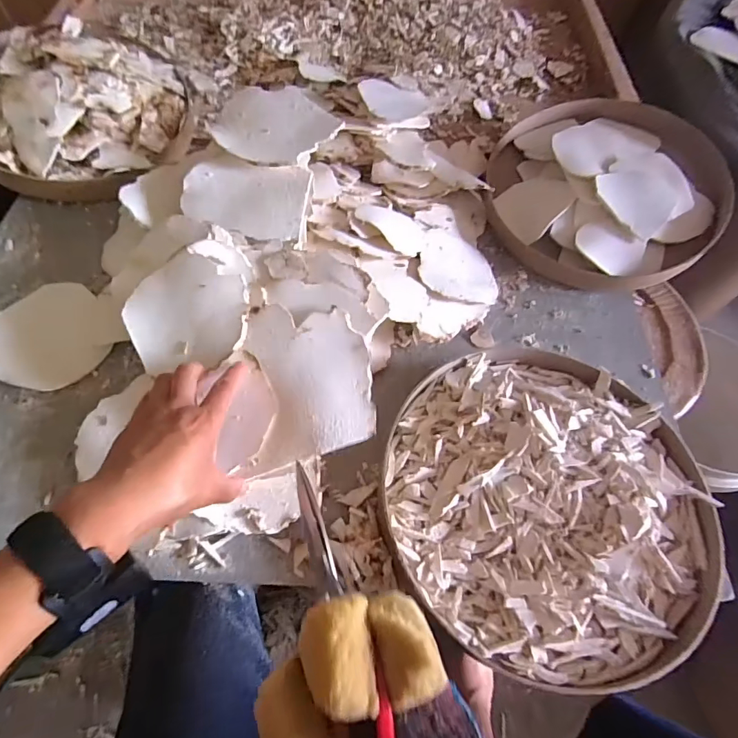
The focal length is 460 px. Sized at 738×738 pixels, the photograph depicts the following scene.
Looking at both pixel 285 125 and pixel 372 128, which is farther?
pixel 372 128

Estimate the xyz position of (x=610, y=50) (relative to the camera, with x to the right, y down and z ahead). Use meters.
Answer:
(0.403, -0.534, 0.768)

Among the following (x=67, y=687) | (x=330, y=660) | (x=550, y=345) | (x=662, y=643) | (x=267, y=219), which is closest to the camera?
(x=330, y=660)

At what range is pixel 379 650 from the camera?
0.885 feet

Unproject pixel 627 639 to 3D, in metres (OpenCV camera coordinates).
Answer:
(0.210, 0.220, 0.381)

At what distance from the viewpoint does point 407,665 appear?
25.9cm

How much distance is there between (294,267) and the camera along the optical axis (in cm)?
47.0

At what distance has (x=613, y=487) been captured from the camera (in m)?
0.43

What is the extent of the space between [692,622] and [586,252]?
405 millimetres

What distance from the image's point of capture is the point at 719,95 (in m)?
0.77

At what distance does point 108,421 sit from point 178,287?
0.466 feet

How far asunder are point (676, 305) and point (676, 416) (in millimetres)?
165

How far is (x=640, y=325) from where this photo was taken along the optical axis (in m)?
0.58

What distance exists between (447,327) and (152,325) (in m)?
0.31

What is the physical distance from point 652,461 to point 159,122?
0.71 m

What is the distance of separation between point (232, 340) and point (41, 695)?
799 mm

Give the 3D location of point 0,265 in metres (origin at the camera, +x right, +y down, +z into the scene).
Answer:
(-0.431, -0.121, 0.524)

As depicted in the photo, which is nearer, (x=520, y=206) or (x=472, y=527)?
(x=472, y=527)

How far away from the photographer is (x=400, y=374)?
0.52 metres

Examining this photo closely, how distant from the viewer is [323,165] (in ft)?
1.98

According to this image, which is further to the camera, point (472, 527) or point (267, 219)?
point (267, 219)

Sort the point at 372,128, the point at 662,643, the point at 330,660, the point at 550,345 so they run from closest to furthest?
the point at 330,660
the point at 662,643
the point at 550,345
the point at 372,128

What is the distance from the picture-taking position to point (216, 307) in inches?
17.06
